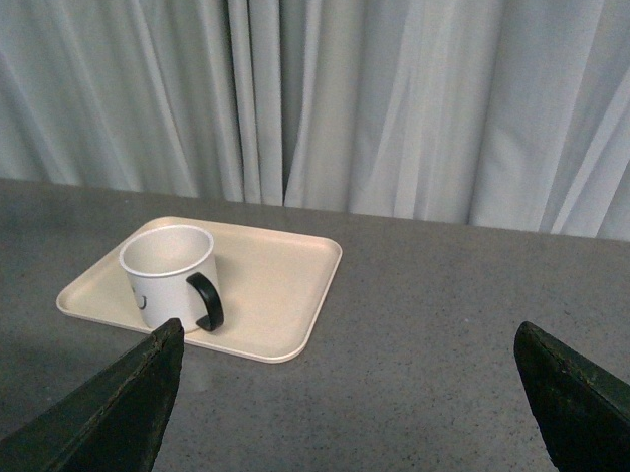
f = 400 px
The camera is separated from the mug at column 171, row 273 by 378 mm.
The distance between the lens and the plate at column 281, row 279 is 509 mm.
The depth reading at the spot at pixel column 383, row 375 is 379 mm.
